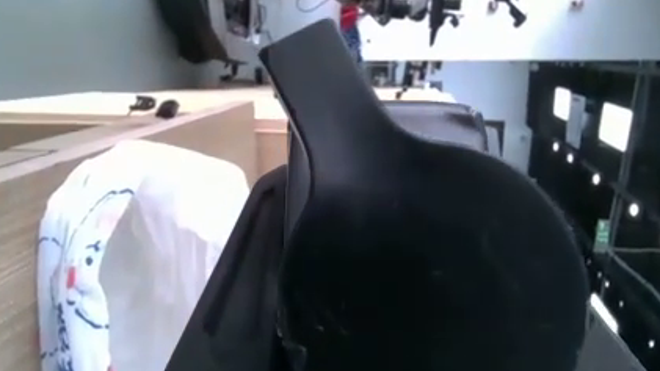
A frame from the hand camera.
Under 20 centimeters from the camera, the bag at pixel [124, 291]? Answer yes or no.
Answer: No
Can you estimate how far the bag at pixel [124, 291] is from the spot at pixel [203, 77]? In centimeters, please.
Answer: 189.7
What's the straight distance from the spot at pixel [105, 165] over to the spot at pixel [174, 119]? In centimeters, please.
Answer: 21.2
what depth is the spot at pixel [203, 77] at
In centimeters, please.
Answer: 221.6
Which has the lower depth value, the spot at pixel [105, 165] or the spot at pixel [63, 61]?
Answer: spot at pixel [105, 165]
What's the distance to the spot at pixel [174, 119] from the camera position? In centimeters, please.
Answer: 56.4
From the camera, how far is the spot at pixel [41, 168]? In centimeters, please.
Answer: 33.3
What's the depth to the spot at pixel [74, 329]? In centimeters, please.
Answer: 30.8
